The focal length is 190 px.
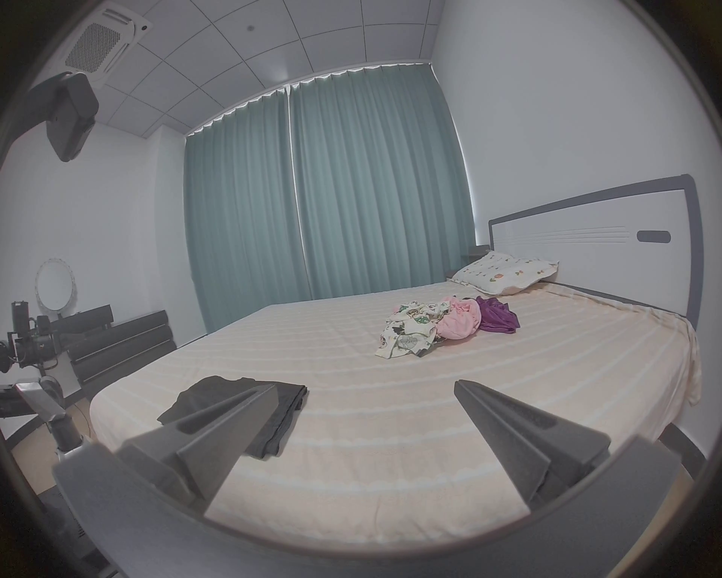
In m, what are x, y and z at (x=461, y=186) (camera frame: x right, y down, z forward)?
(0.984, -1.011, 1.639)

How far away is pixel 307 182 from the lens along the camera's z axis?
5.796 feet

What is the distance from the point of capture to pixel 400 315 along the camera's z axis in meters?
0.662

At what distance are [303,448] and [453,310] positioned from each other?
555 mm

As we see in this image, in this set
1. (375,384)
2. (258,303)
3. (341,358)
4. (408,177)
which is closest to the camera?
(375,384)

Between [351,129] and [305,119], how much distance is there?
0.531 meters

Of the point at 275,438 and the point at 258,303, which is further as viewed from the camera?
the point at 258,303

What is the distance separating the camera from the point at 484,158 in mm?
1235

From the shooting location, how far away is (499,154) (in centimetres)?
104.4

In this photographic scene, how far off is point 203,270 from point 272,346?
7.053ft

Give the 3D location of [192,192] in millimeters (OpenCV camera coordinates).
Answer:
(-2182, -1265, 1863)

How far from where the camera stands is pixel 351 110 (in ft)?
5.191

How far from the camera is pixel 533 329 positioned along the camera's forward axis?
0.477 metres

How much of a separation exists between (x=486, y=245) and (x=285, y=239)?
6.301ft

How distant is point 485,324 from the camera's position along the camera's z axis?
0.567m

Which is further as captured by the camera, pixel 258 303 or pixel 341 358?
pixel 258 303

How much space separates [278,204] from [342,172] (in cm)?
72.8

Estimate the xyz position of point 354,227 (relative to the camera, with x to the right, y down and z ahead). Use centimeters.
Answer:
(-6.2, -59.5, 181.7)

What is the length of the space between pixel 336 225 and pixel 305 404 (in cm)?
169.9

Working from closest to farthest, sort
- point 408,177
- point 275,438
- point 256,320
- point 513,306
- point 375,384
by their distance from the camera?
point 275,438, point 375,384, point 513,306, point 256,320, point 408,177

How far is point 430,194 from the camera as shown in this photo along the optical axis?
170.3cm

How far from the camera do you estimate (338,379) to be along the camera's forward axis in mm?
452

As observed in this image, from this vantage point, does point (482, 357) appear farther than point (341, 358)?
No
